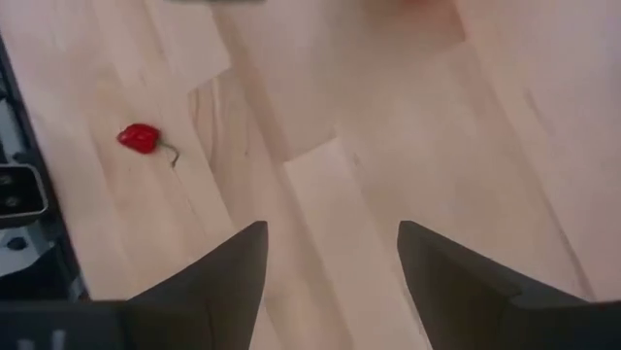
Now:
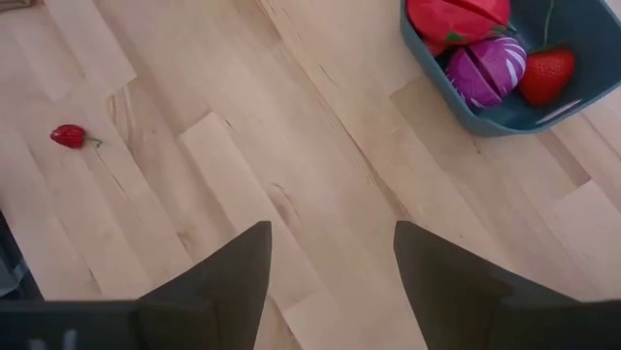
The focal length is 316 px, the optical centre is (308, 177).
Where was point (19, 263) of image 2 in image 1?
[78, 280]
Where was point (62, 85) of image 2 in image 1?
[136, 64]
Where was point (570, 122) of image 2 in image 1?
out of view
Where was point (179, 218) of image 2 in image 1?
[268, 277]
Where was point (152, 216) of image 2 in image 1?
hidden
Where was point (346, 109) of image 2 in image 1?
[561, 176]
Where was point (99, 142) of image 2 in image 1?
[175, 151]
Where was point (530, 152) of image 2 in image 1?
out of view
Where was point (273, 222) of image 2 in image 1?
[402, 319]
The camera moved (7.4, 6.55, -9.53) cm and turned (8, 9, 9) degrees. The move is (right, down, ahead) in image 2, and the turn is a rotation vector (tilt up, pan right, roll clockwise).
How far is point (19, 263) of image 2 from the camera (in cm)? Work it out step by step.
In image 1: (78, 280)
Lens distortion: small
Without the rotation = (78, 280) rotated by (-8, -9, -9) degrees = (-2, 399)
Shift in y = 399 - 263 = 136 px
Pixels from centre = 399 - 177 = 222 px
Depth = (focal length * move down - pixels from centre * move ahead) / shift = (316 * 6.55 - 222 * (-9.53)) / 136 = (2069.8 - (-2115.66)) / 136 = 4185.46 / 136 = 30.8 cm
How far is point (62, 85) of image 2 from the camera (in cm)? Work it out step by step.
In image 1: (136, 64)
Lens distortion: small
Without the rotation = (136, 64) rotated by (-8, -9, -9) degrees = (59, 136)
Shift in y = 136 - 85 = 51 px
Pixels from centre = 136 - 177 = -41 px
Depth = (focal length * move down - pixels from centre * move ahead) / shift = (316 * 6.55 - (-41) * (-9.53)) / 51 = (2069.8 - 390.73) / 51 = 1679.07 / 51 = 32.9 cm
